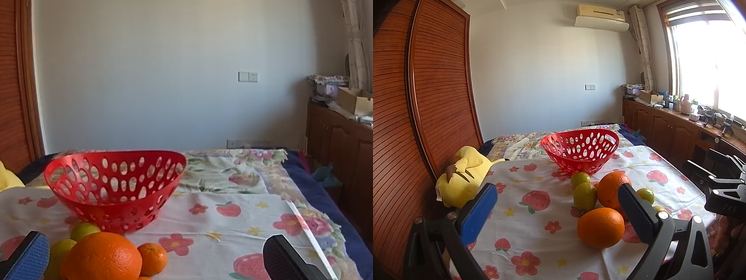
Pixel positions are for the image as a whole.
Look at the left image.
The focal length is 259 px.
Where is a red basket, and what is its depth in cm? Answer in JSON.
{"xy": [117, 187], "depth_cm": 53.7}
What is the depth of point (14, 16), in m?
1.094
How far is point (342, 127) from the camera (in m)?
1.470
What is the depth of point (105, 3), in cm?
192.7
